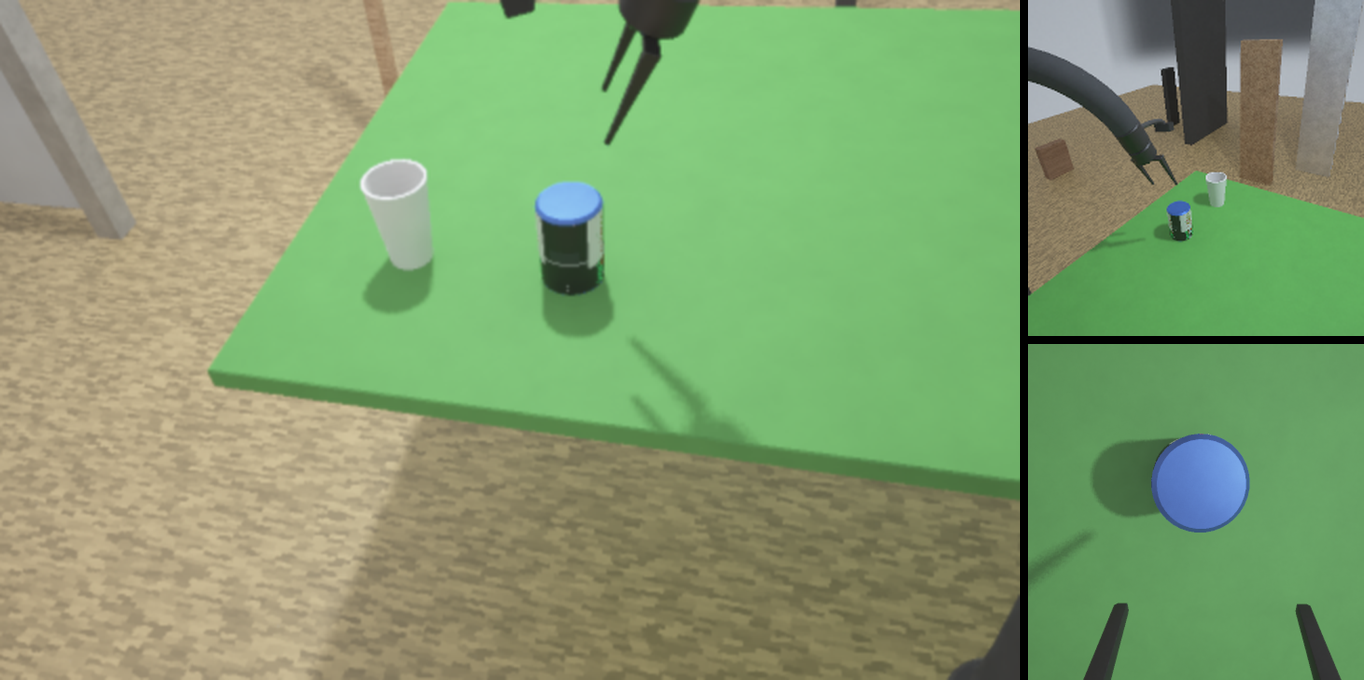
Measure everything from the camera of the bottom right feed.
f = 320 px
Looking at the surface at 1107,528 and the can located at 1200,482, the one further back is the surface at 1107,528.
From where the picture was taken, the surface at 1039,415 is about 31.7 cm away.
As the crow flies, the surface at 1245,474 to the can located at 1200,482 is 3.5 cm.
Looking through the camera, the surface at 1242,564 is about 37.1 cm away.
